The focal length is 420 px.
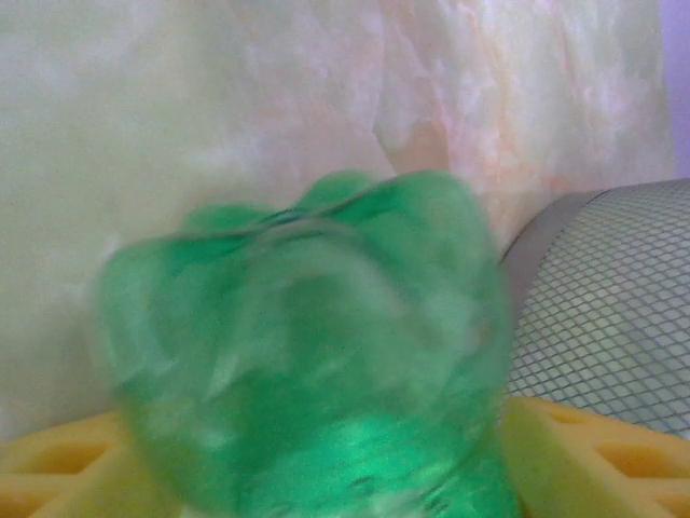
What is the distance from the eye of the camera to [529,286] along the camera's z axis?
141 mm

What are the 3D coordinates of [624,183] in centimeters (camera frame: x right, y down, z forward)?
(14.9, -4.0, 22.3)

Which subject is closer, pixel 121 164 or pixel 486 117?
pixel 121 164

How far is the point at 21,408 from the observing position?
3.01 inches

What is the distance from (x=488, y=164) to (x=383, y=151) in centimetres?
5.1

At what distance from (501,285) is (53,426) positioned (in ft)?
0.43

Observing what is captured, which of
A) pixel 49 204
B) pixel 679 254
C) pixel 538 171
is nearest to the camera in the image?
pixel 49 204

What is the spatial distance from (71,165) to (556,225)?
0.498 feet

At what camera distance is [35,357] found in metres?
0.08

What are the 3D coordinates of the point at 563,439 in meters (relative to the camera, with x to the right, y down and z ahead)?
(0.035, 0.029, 0.067)

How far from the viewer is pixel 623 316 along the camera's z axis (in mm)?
115

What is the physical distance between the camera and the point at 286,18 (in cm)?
10.3

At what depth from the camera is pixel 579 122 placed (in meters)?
0.19

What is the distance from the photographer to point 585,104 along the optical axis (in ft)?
0.64

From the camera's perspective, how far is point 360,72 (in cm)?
11.7

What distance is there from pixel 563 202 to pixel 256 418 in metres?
0.16

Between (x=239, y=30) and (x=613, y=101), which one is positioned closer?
(x=239, y=30)
